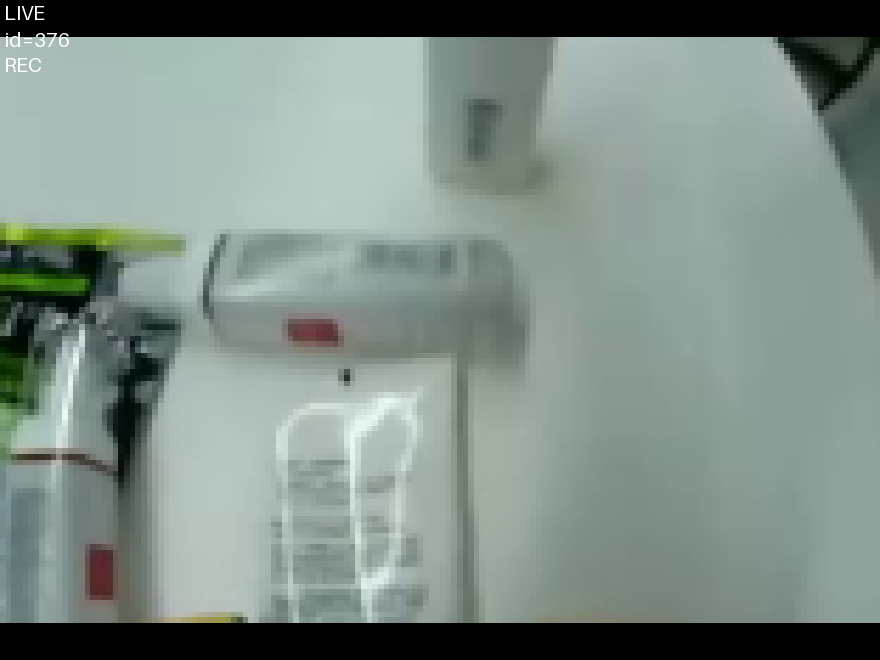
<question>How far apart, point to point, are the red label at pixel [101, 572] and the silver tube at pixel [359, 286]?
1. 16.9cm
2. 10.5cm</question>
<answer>2.</answer>
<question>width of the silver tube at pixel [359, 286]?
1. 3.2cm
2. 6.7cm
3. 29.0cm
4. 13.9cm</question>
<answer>1.</answer>
